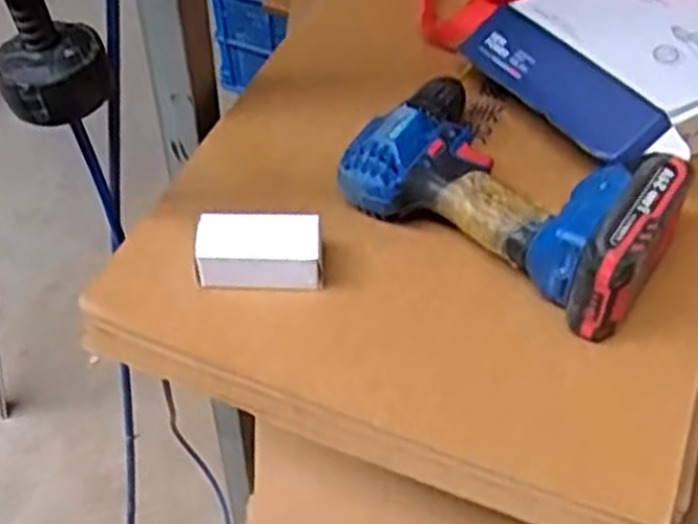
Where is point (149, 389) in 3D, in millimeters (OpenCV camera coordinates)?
(-350, 224, 1435)

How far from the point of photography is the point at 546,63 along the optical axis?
0.677 m

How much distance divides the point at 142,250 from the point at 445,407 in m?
0.239

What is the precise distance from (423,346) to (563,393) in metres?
0.093

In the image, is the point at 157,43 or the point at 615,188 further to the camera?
the point at 157,43

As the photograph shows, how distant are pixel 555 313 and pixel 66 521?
1172 mm

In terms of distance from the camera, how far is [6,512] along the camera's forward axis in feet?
4.791

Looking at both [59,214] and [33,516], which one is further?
[59,214]

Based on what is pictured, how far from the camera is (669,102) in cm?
62.8

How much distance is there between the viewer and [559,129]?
643 mm

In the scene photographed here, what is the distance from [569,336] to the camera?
0.558 metres

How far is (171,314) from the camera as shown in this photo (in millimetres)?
569

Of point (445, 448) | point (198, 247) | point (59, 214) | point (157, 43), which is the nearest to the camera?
point (445, 448)

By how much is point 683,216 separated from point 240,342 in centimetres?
33.0

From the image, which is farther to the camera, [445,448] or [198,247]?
[198,247]

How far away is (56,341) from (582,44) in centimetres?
131.0

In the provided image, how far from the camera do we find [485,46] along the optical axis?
2.296 ft

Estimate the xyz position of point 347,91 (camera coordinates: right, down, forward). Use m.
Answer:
(-0.001, -0.148, 0.733)

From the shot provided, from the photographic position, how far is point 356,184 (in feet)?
1.974

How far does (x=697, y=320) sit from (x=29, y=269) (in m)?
1.595

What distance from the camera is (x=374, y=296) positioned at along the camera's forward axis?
58.6cm

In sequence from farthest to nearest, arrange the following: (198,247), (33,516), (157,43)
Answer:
(33,516) → (157,43) → (198,247)

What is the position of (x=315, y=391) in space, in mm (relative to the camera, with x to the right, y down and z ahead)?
(-21, 83, 527)
